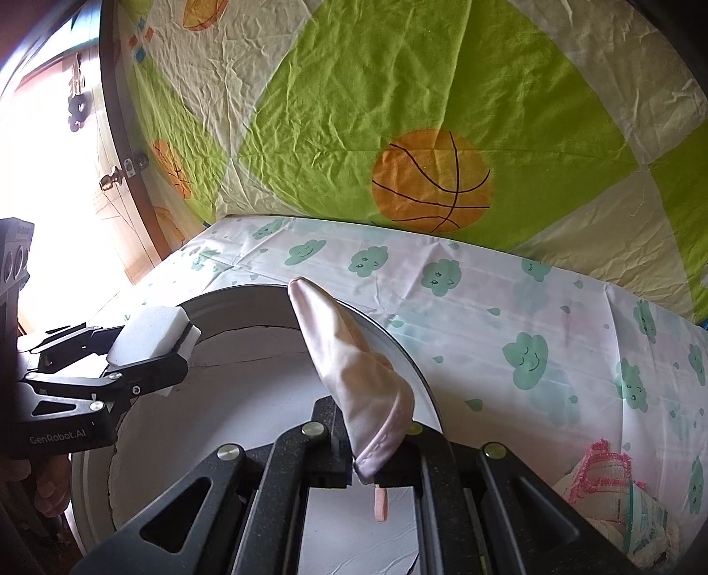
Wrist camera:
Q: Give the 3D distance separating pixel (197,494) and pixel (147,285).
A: 46.8cm
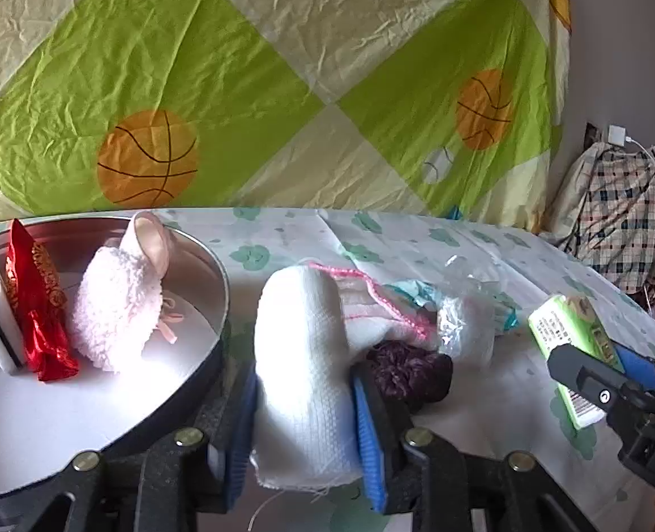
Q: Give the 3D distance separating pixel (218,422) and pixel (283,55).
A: 45.0cm
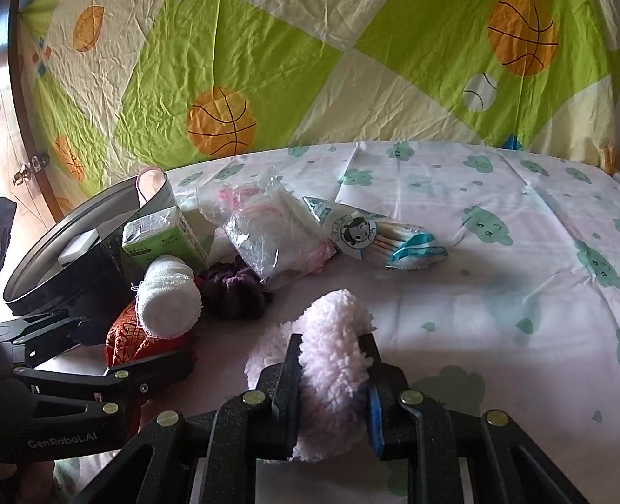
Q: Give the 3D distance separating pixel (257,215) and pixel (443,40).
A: 41.4cm
